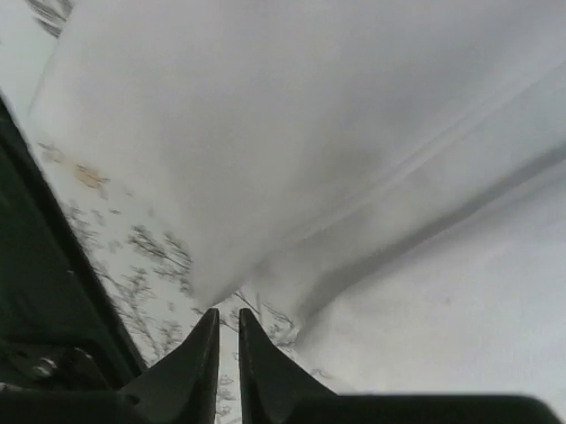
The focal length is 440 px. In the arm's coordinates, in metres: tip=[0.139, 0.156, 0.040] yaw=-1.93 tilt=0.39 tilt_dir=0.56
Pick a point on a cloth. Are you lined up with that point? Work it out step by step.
Cloth: pixel (323, 133)
Spot straight below the gripper: (248, 277)
Error right in the picture ≈ 0.022 m
Error up in the picture ≈ 0.056 m
Picture right, in the arm's axes = (cos(yaw), sin(yaw)) = (cos(-1.93), sin(-1.93)) = (-0.352, -0.936)
Picture up, in the arm's axes = (-sin(yaw), cos(yaw)) = (0.936, -0.352)
Move = error right × picture right + error up × picture up = 0.022 × (-0.352, -0.936) + 0.056 × (0.936, -0.352) = (0.045, -0.040) m
New position = tip + move = (0.139, 0.156) + (0.045, -0.040) = (0.184, 0.116) m
Distance to move = √(0.045² + (-0.040)²) = 0.060 m
Lined up (within 0.02 m)? 0.060 ≥ 0.02, so no
